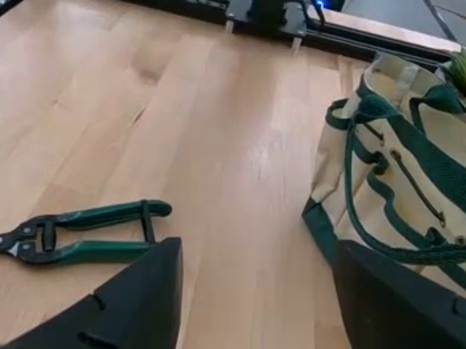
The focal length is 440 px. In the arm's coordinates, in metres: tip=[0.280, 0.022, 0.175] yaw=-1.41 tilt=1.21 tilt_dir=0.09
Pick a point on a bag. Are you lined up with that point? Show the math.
Bag: at (465, 215)
Where the gripper would land if it went straight down: below the picture
Offset right in the picture: about 0.124 m
Offset up in the picture: about 0.086 m
Picture right, in the arm's axes = (cos(yaw), sin(yaw)) = (cos(-1.41), sin(-1.41)) = (0.160, -0.987)
Picture up, in the arm's axes = (-sin(yaw), cos(yaw)) = (0.987, 0.160)
Move = offset right * picture right + offset up * picture up = 0.124 * (0.160, -0.987) + 0.086 * (0.987, 0.160) = (0.105, -0.109) m
Target = tip + move = (0.280, 0.022) + (0.105, -0.109) = (0.385, -0.087) m
Length of the move = sqrt(0.105^2 + (-0.109)^2) = 0.151 m
Lined up (within 0.02 m)? 0.151 >= 0.02, so no
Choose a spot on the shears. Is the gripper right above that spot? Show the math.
Shears: at (59, 231)
Where the gripper would land if it went straight down: below the picture
Offset right in the picture: about -0.107 m
Offset up in the picture: about 0.157 m
Picture right, in the arm's axes = (cos(yaw), sin(yaw)) = (cos(-1.41), sin(-1.41)) = (0.160, -0.987)
Picture up, in the arm's axes = (-sin(yaw), cos(yaw)) = (0.987, 0.160)
Move = offset right * picture right + offset up * picture up = -0.107 * (0.160, -0.987) + 0.157 * (0.987, 0.160) = (0.138, 0.131) m
Target = tip + move = (0.280, 0.022) + (0.138, 0.131) = (0.418, 0.153) m
Length of the move = sqrt(0.138^2 + 0.131^2) = 0.190 m
Lined up (within 0.02 m)? 0.190 >= 0.02, so no
